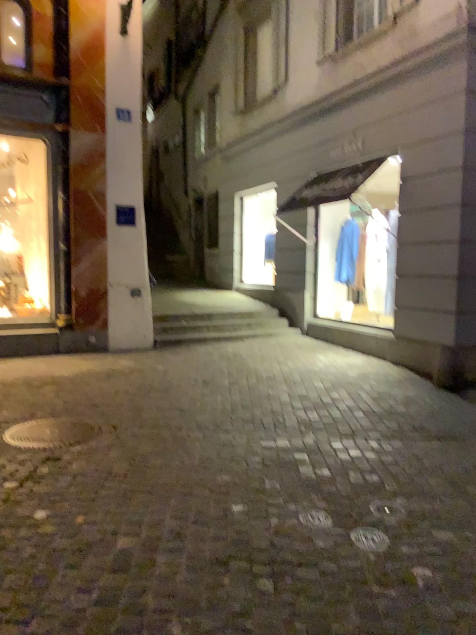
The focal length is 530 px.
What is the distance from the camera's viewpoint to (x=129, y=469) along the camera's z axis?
10.6ft

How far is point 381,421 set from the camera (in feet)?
14.0

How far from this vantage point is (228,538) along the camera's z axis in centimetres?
247

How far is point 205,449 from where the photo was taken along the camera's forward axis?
3582 mm

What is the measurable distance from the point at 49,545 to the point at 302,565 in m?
1.13

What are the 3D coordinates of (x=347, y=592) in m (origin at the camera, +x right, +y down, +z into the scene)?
(0.44, 1.12, 2.09)

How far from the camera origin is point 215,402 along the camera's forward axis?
475 cm

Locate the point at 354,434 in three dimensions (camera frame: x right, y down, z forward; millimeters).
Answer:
(882, 927, 3955)

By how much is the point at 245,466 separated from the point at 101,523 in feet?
3.33

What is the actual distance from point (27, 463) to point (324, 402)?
2617mm

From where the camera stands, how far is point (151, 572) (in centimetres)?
219

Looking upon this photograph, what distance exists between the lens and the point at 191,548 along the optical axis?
93.7 inches

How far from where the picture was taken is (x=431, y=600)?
2.05 m

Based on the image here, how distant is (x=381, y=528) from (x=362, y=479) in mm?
575

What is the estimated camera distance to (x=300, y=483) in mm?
3055

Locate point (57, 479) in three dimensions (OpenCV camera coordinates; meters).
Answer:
(-1.05, 0.98, 3.07)
